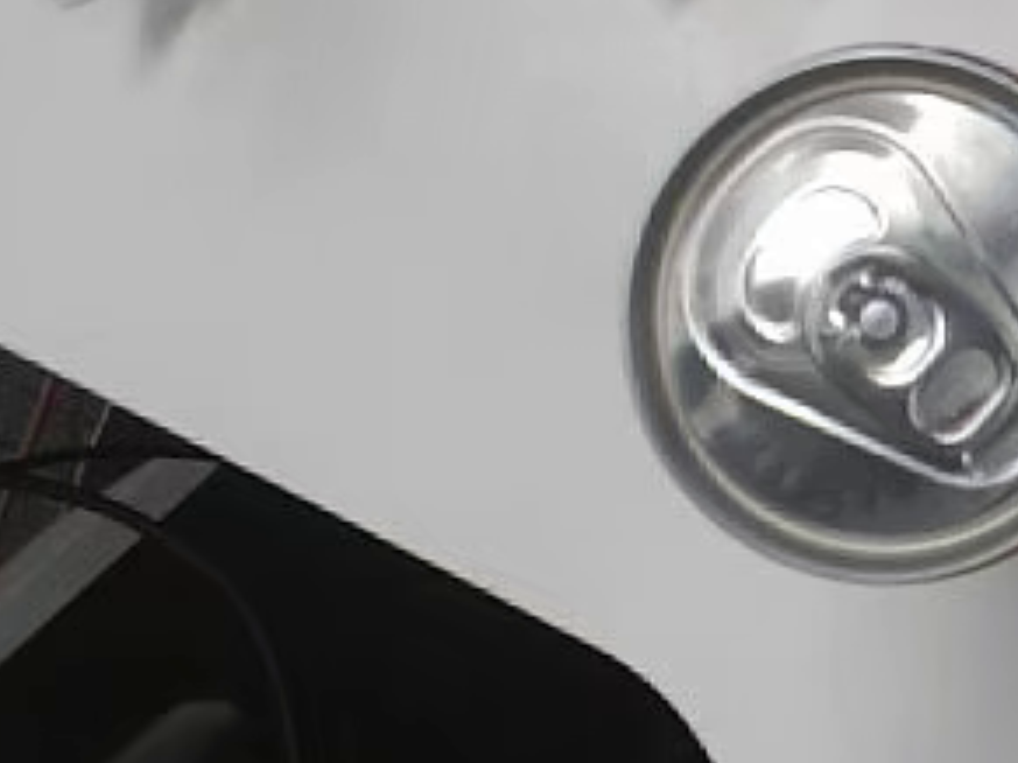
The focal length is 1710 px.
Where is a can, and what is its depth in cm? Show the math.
Location: (893, 320)
Opposite edges: (895, 47), (895, 579)
Size in pixels = 579 − 47 = 532 px
Physical size ≈ 5.3 cm
Distance from the camera = focal length × physical size ÷ size in pixels = 1710 × 5.3 ÷ 532 = 17.0 cm
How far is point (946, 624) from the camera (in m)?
0.322
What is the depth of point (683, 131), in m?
0.320
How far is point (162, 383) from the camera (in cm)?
35.2
